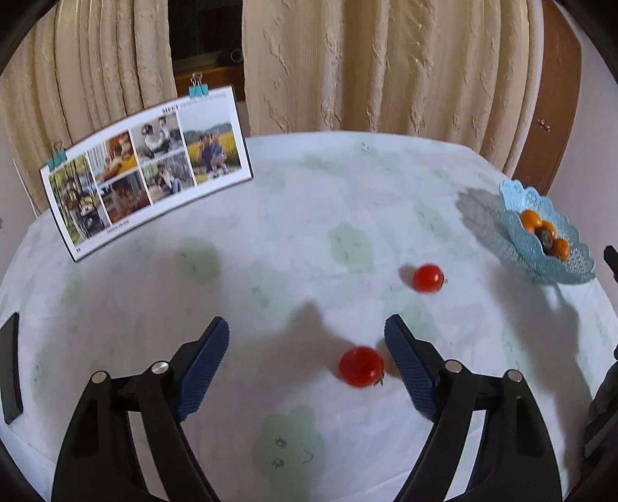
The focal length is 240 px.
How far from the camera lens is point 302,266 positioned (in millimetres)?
217

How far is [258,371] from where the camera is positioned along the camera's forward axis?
5.87 inches

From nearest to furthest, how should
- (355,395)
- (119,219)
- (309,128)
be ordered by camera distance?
(355,395)
(119,219)
(309,128)

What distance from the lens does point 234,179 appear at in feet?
1.022

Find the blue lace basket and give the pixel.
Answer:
(518, 236)

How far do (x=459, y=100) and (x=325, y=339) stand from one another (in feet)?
2.951

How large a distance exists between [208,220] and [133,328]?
0.150 m

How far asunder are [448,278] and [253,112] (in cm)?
56.3

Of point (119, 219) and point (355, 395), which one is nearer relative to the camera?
point (355, 395)

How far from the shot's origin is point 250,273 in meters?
0.209

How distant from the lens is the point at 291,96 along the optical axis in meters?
0.527

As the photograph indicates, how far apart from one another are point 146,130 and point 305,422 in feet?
1.114

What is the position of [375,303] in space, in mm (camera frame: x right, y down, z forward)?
(57, 41, 190)

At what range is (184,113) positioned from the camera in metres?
0.234

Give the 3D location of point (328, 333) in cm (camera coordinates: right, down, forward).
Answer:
(1.7, 5.9, 17.1)

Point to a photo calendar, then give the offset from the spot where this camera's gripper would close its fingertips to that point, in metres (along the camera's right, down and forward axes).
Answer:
(147, 166), offset (-0.200, -0.146, 0.105)

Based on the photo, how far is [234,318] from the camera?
178mm

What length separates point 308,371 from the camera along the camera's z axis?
150mm

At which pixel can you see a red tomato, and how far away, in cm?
(361, 366), 13.3 cm

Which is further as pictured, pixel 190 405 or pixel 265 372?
pixel 265 372
